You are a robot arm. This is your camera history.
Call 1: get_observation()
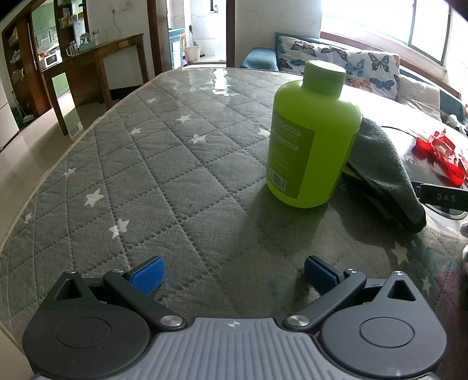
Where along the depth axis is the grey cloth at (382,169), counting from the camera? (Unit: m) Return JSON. {"estimate_m": 0.175}
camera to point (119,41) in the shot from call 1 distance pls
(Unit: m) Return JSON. {"estimate_m": 1.238}
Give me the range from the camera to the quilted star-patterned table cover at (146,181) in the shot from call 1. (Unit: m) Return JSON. {"estimate_m": 0.211}
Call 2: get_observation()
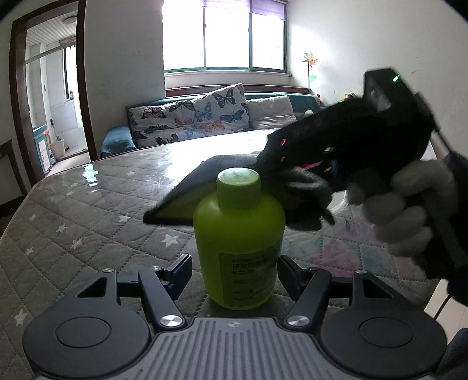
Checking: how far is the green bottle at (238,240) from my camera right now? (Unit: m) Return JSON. {"estimate_m": 0.114}
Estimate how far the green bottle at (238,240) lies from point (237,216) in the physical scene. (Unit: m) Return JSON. {"estimate_m": 0.012}
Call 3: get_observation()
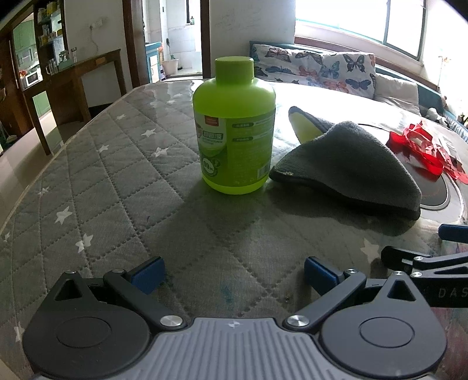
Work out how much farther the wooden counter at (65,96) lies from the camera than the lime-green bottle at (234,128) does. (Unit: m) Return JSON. {"estimate_m": 1.539}
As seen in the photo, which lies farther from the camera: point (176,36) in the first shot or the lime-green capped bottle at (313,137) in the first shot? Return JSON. {"estimate": "point (176,36) in the first shot"}
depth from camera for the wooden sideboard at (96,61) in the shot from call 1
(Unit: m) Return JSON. {"estimate_m": 1.133}
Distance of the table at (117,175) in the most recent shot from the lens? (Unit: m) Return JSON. {"estimate_m": 0.227}
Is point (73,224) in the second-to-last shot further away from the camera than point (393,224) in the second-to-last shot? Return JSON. {"estimate": true}
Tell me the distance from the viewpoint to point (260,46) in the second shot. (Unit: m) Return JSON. {"estimate_m": 2.477}
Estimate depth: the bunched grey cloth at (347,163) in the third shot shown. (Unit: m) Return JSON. {"estimate_m": 0.187}
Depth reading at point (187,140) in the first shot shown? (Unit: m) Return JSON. {"estimate_m": 0.255}
